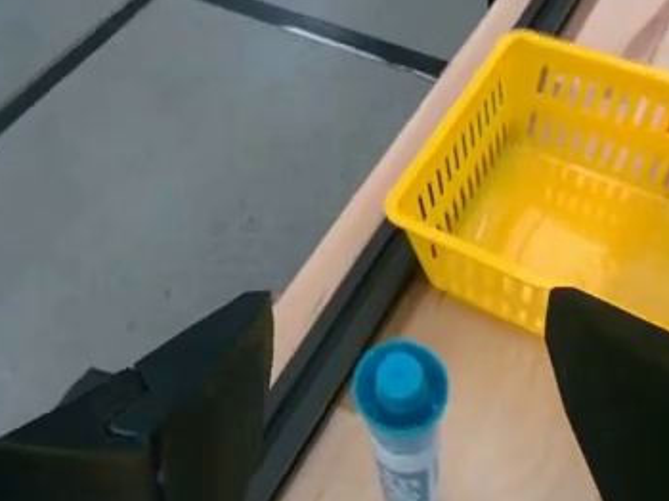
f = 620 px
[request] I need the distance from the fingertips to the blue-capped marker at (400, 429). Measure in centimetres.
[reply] 2.3 cm
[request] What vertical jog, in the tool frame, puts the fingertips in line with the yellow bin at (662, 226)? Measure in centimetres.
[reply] Down by 4.0 cm
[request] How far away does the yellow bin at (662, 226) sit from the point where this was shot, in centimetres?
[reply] 26.2 cm
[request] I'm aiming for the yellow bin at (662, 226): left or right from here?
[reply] Right
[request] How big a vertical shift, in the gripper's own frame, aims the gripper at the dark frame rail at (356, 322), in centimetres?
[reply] Down by 6.4 cm
